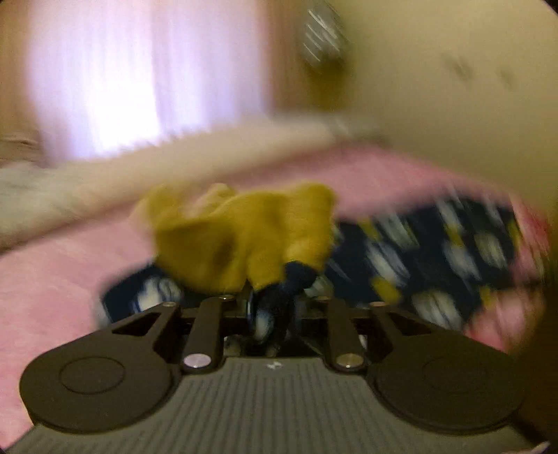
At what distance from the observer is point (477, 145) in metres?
1.182

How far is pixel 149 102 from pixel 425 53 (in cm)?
205.2

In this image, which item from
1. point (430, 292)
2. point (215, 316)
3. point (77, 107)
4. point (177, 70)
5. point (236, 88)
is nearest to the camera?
point (215, 316)

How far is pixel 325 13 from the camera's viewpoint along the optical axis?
1.747m

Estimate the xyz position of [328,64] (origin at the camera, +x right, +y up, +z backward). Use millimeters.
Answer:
(538, 1529, -2109)

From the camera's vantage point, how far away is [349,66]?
1.950 meters

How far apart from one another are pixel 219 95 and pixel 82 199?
1620mm

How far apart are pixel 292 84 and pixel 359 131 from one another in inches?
57.19

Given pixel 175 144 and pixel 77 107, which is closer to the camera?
pixel 175 144

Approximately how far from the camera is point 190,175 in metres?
0.719

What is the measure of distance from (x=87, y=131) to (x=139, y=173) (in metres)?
1.357

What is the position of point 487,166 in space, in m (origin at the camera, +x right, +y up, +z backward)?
(1.315, 0.356, -1.156)

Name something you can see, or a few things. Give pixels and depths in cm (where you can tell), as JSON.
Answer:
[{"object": "garment", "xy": [435, 258], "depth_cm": 32.0}, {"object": "beige wall", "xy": [453, 87], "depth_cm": 118.9}, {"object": "bright curtained window", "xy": [104, 77]}]

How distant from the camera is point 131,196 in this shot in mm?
647

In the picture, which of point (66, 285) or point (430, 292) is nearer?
point (430, 292)

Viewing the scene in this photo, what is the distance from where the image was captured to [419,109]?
1.499m

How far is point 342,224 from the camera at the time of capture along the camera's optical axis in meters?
0.416

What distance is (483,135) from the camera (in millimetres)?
1117
